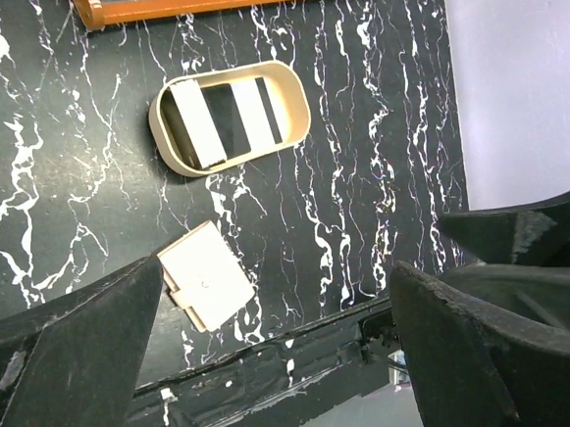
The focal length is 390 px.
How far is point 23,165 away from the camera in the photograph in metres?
0.344

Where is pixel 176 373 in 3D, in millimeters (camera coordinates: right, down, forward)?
(-119, 176, 416)

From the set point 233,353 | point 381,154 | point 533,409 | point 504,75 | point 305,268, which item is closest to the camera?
point 533,409

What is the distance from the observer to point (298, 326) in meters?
0.512

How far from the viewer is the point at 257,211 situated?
1.586 ft

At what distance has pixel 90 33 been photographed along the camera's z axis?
15.02 inches

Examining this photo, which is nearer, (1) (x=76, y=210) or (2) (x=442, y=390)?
(2) (x=442, y=390)

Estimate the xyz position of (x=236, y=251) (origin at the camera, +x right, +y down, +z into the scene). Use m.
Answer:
(-0.058, 0.046, 0.464)

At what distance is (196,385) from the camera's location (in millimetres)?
431

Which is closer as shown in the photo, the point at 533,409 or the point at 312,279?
the point at 533,409

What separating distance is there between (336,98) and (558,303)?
0.436 meters

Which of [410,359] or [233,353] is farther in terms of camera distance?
[233,353]

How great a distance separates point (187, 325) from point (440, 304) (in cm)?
37.0

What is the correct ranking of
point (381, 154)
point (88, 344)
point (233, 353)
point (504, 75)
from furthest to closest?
1. point (504, 75)
2. point (381, 154)
3. point (233, 353)
4. point (88, 344)

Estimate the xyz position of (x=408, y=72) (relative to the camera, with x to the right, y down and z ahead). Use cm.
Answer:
(21.2, -24.2, 66.5)

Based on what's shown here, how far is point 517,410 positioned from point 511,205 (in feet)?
2.545

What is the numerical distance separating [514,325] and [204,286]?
14.55 inches

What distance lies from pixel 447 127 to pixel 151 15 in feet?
1.818

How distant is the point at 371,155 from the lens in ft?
1.979

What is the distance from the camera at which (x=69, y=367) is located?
8.4 cm

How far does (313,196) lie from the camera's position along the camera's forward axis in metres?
0.535

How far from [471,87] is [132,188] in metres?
0.675

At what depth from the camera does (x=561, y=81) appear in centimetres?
64.2
